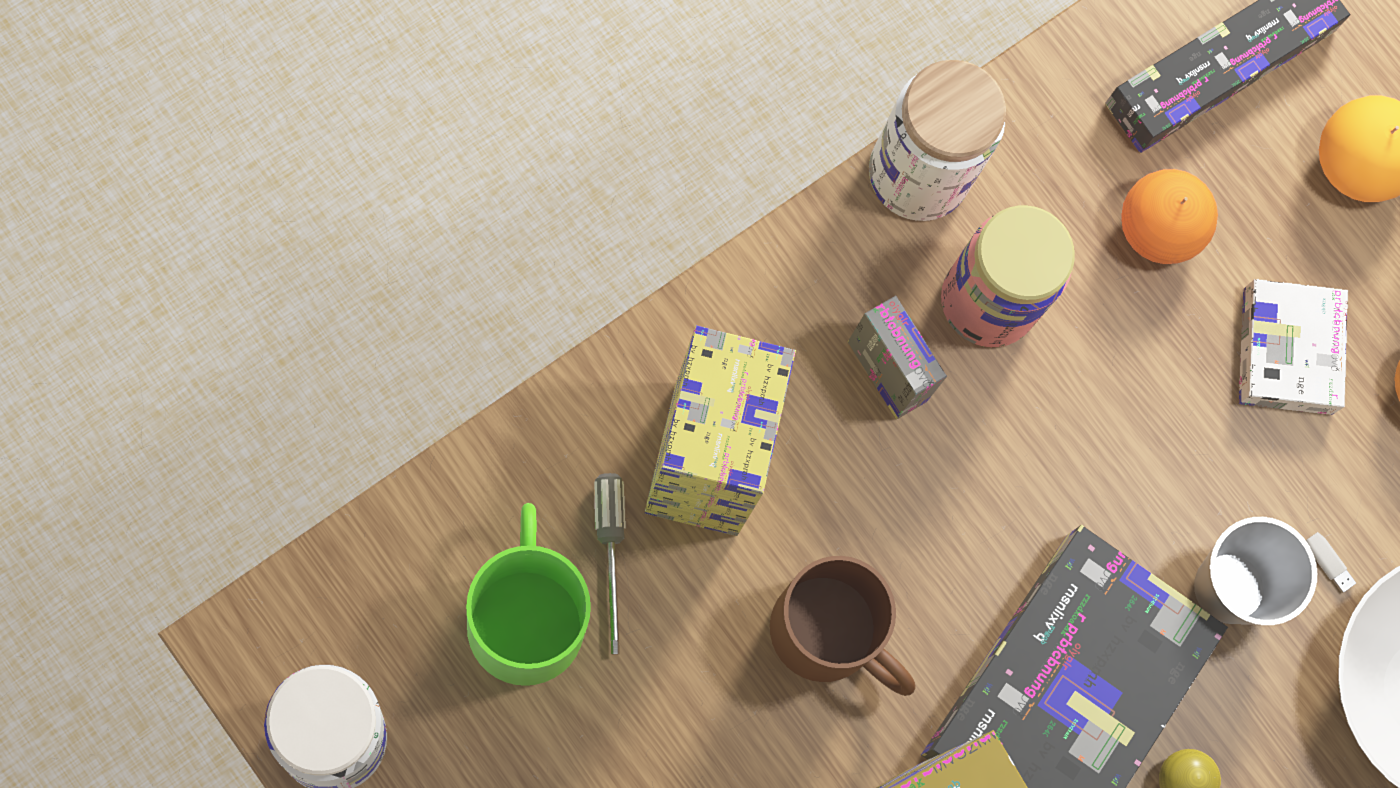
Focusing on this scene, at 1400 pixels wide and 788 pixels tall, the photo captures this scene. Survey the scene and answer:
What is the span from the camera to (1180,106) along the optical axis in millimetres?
1768

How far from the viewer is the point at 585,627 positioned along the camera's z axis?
5.160 ft

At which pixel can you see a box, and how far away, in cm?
[720,431], 154.8 cm

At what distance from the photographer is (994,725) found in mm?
1637

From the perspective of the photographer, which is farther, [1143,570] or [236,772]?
[236,772]

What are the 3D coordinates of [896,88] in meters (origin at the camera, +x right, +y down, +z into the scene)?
(0.226, -0.352, 2.725)

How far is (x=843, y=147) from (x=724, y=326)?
3.308 ft

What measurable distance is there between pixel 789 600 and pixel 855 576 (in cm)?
5.7

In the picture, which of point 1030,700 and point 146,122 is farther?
point 146,122

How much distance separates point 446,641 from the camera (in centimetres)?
165.9

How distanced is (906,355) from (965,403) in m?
0.10

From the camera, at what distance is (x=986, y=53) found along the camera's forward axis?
274.6cm

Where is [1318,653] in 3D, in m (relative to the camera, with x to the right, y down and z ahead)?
(0.449, 0.188, 1.715)

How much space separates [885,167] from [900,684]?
37.4 centimetres

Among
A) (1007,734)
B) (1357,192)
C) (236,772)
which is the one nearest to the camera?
(1007,734)

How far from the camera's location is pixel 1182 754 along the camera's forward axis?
1.66 meters

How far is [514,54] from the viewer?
2.69m

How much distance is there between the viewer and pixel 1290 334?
1.74 metres
